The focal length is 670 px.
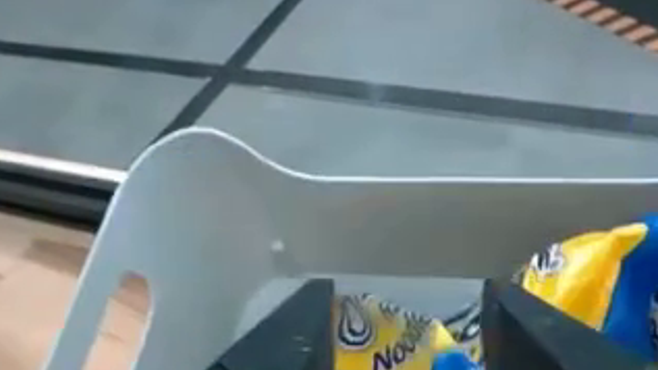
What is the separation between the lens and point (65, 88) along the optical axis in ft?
6.842

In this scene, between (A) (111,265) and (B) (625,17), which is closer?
(A) (111,265)

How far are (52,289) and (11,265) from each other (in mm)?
35

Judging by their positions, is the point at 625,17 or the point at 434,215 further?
the point at 625,17

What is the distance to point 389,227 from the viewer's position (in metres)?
0.224

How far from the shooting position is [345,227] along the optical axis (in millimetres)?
229

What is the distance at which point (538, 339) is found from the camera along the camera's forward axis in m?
0.082

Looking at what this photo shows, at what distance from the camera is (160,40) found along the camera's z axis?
2171 mm

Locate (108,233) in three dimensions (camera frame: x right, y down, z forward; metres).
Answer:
(-0.063, 0.014, 0.198)

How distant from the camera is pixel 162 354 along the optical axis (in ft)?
0.721

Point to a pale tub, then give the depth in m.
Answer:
[530,188], 0.195 m

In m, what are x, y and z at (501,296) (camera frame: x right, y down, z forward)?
(0.025, 0.016, 0.097)

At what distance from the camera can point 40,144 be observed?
1.905 meters

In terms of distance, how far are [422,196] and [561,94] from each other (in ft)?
4.889

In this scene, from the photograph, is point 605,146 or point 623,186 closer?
point 623,186

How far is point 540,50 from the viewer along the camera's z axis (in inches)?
67.85

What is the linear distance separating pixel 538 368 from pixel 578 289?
6.5 centimetres

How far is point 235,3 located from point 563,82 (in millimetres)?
1117
